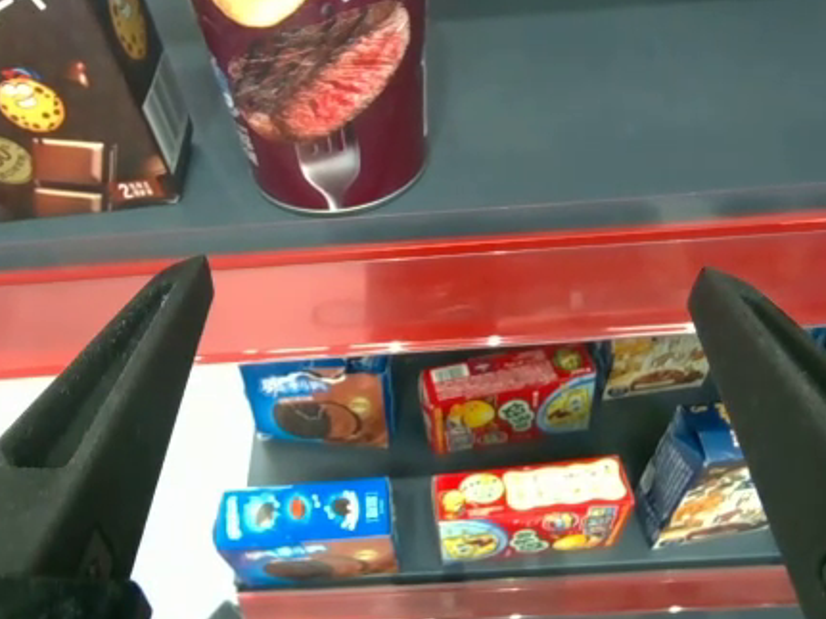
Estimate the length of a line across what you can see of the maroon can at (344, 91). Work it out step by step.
Physical span ≈ 6.2 cm
Opposite edges: (223, 91), (424, 91)
Apparent span = 424 − 223 = 201 px
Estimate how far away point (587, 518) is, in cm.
48.3
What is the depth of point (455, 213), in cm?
20.8
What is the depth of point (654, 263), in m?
0.206
